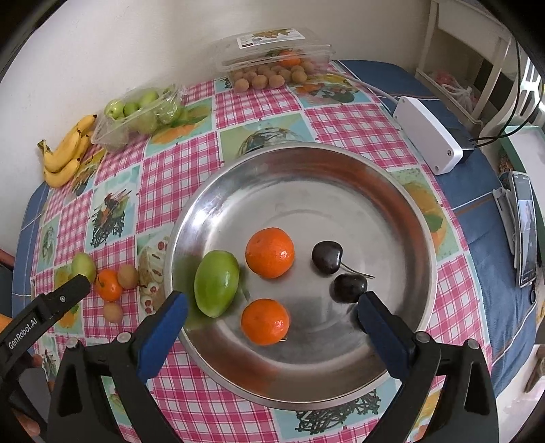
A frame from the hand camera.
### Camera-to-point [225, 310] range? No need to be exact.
17 cm

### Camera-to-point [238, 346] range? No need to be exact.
16 cm

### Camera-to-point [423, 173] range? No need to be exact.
21 cm

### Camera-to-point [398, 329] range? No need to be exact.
7 cm

